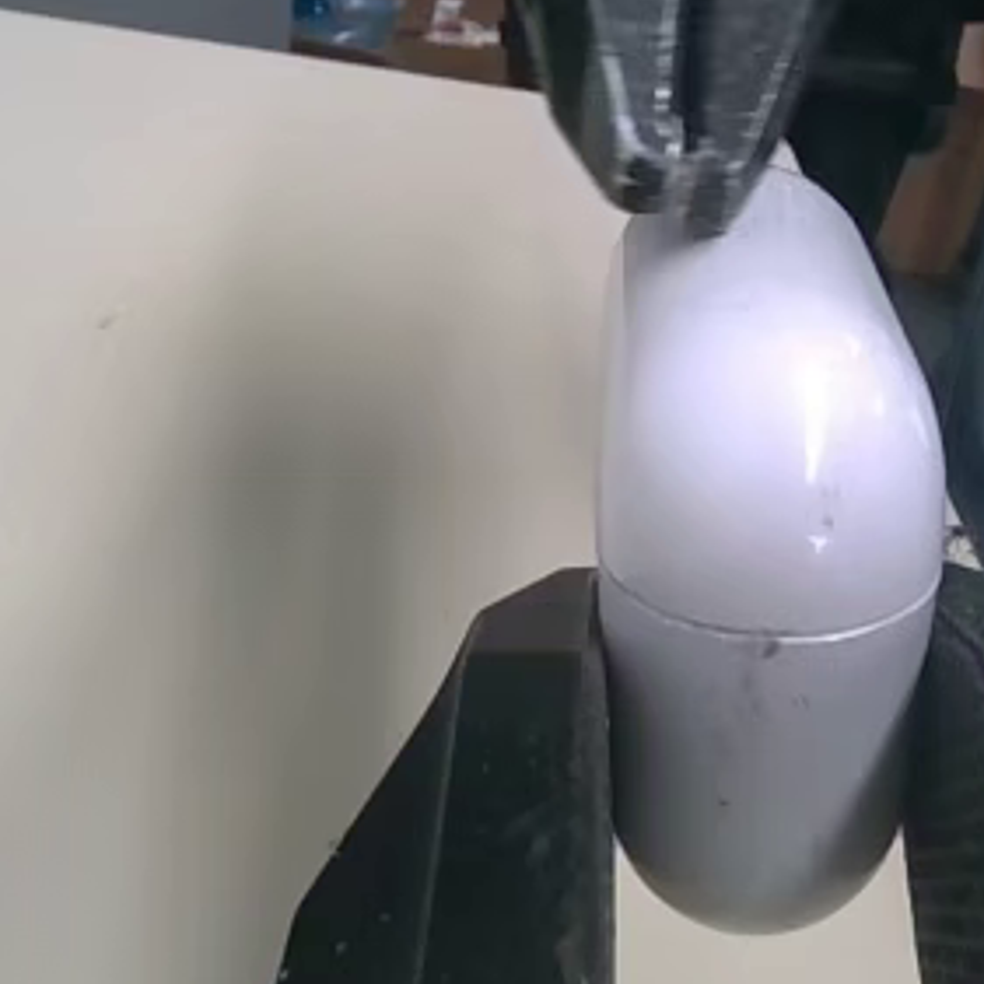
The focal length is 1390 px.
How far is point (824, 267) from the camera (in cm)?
8.7
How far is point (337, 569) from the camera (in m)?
0.267
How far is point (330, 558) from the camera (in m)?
0.270
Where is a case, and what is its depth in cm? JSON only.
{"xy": [768, 537], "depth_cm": 7.6}
